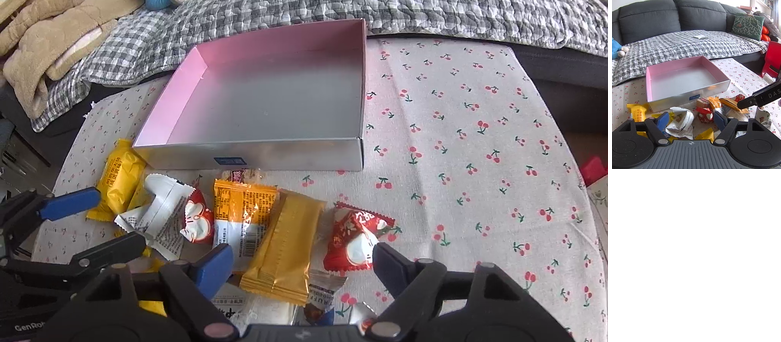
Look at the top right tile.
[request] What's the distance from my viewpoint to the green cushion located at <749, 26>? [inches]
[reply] Around 33.9 in
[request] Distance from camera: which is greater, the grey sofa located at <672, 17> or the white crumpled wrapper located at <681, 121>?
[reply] The grey sofa
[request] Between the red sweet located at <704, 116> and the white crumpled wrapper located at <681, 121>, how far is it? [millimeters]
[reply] Around 55 mm
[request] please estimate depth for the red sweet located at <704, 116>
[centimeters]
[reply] Around 20.8 cm
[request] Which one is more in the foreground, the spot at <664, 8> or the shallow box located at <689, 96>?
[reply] The shallow box located at <689, 96>
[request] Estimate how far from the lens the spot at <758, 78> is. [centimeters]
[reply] Around 40.8 cm
